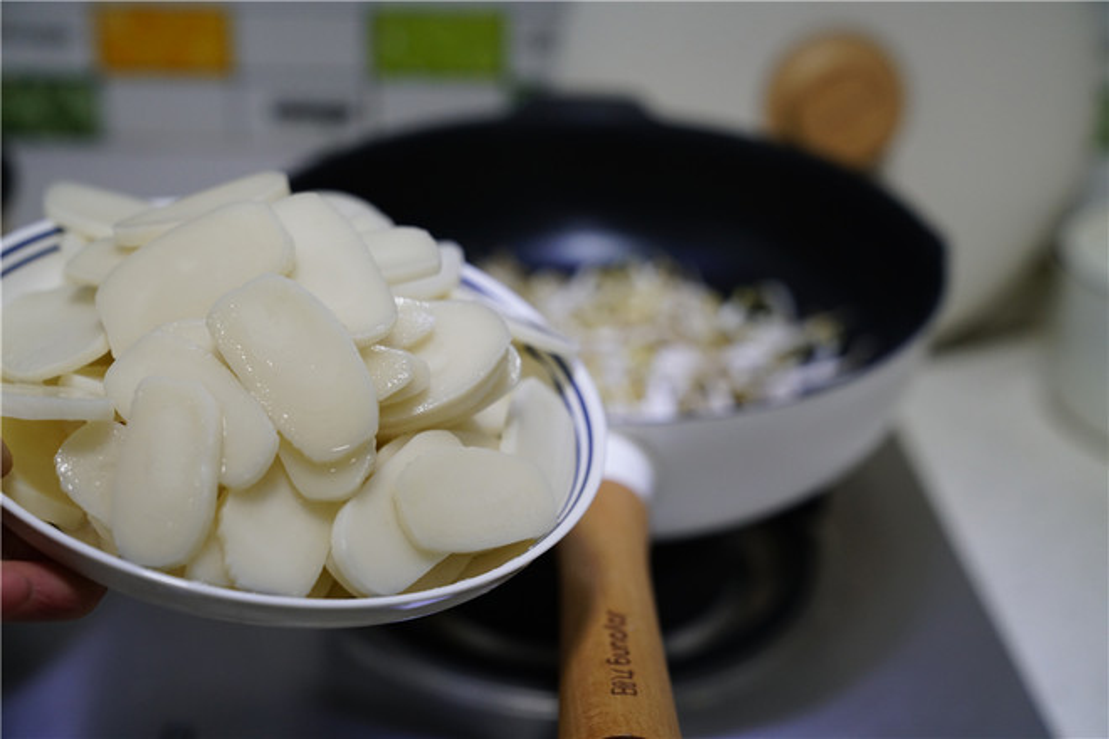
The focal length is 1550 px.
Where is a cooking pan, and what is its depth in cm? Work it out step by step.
Location: (701, 229)
Edge pixels: (378, 138), (903, 390)
Apparent size = sqrt((903 - 378)**2 + (390 - 138)**2) = 582 px
Real size ~ 32.2 cm
Distance = focal length * real size / apparent size = 1550 * 32.2 / 582 = 85.8 cm
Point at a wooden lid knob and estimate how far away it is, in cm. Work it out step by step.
Location: (835, 99)
Edge pixels: (775, 69), (896, 128)
Apparent size = sqrt((896 - 775)**2 + (128 - 69)**2) = 135 px
Real size ~ 7.3 cm
Distance = focal length * real size / apparent size = 1550 * 7.3 / 135 = 83.8 cm
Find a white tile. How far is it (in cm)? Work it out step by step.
Location: (167, 108)
Edge pixels: (103, 104), (231, 110)
Apparent size = sqrt((231 - 103)**2 + (110 - 104)**2) = 128 px
Real size ~ 7.8 cm
Distance = focal length * real size / apparent size = 1550 * 7.8 / 128 = 94.5 cm
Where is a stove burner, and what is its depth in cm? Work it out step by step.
Location: (689, 600)
Edge pixels: (346, 677), (814, 570)
Apparent size = sqrt((814 - 346)**2 + (677 - 570)**2) = 480 px
Real size ~ 22.0 cm
Distance = focal length * real size / apparent size = 1550 * 22.0 / 480 = 71.0 cm
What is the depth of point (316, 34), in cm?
91.3
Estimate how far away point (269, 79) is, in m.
0.93
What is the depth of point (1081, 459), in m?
0.85
